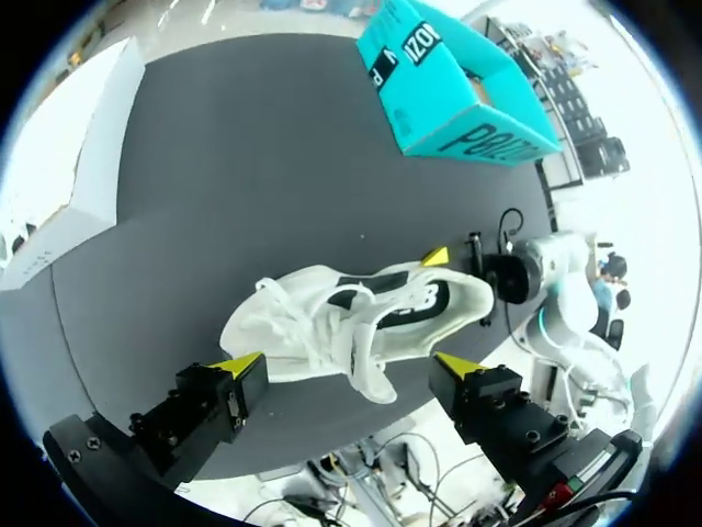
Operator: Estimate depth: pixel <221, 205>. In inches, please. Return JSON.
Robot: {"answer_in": 8.9}
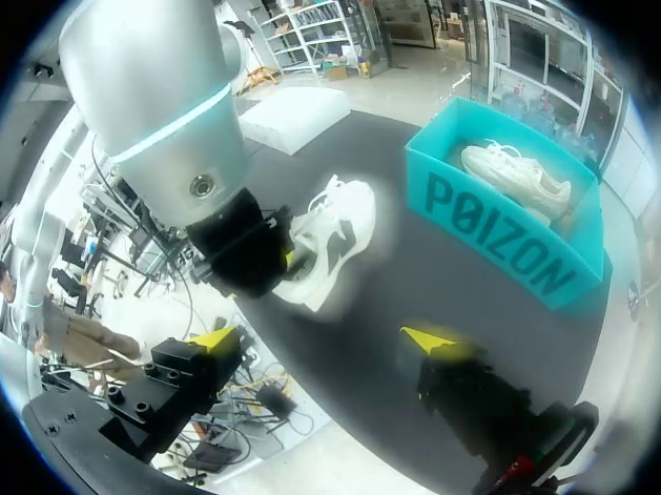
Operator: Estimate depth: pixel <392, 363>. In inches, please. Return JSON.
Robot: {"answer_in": 12.6}
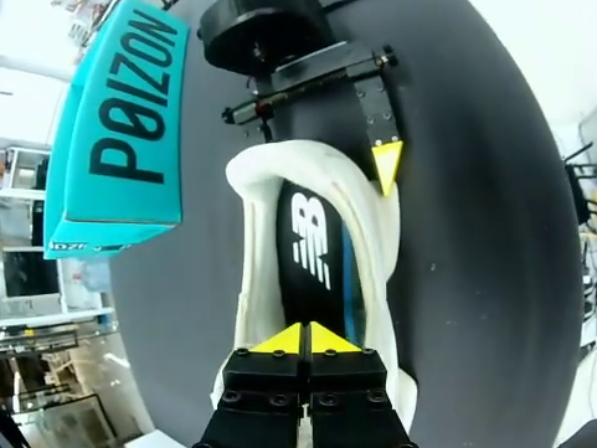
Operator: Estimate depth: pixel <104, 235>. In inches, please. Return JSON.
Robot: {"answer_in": 10.4}
